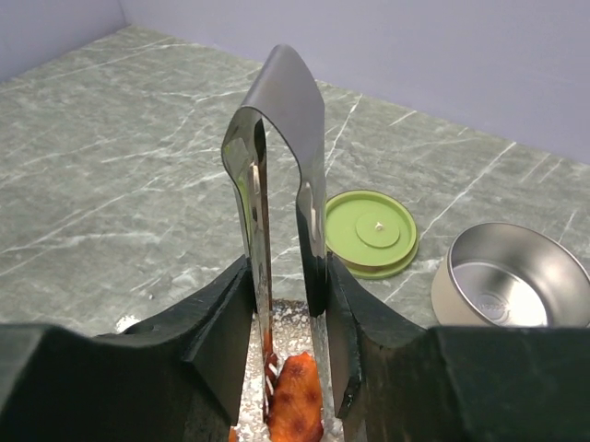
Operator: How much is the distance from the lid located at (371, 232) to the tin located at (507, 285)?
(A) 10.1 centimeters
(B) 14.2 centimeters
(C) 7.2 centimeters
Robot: (B) 14.2 centimeters
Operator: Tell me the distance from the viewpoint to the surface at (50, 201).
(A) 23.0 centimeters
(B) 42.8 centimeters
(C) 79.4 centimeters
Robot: (B) 42.8 centimeters
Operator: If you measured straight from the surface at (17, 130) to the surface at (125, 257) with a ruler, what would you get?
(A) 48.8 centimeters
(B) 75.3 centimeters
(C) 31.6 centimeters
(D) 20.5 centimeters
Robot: (C) 31.6 centimeters
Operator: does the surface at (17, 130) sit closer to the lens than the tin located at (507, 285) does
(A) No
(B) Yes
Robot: (A) No
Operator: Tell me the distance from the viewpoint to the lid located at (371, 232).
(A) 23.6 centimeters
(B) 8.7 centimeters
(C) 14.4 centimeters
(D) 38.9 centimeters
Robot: (D) 38.9 centimeters
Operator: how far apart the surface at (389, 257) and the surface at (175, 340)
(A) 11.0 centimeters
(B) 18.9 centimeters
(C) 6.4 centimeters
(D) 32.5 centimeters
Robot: (D) 32.5 centimeters
